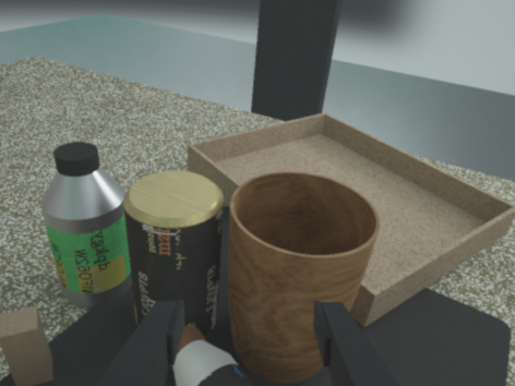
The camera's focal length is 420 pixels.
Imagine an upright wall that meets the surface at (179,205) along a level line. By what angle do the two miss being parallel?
Approx. 90°.

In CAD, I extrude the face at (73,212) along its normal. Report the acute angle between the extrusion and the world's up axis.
Approx. 55°.

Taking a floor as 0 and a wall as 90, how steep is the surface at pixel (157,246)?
Approx. 90°.

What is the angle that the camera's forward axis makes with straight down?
Approx. 58°.

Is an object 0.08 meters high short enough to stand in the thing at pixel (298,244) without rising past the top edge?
Yes.

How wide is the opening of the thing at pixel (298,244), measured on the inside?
Approx. 0.09 meters.

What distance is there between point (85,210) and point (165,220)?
Approx. 0.08 meters.

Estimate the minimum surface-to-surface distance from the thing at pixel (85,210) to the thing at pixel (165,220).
Approx. 0.02 meters.

